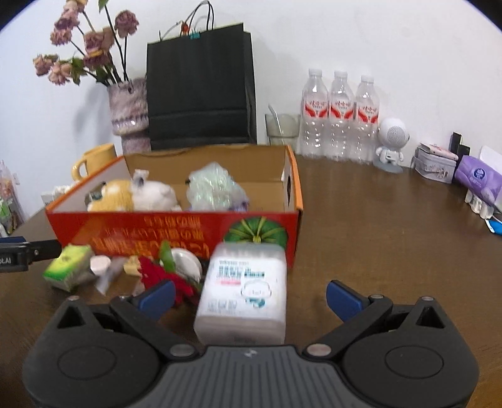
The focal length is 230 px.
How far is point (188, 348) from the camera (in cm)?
5.6
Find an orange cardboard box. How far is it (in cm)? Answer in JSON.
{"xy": [175, 228], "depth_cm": 21.2}
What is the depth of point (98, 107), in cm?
60.5
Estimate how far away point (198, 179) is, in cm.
24.8
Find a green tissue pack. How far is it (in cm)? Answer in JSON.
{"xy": [67, 260], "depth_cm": 21.7}
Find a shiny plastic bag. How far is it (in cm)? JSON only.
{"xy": [213, 188], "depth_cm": 24.4}
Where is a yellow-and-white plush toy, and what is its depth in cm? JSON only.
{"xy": [132, 195], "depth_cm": 30.1}
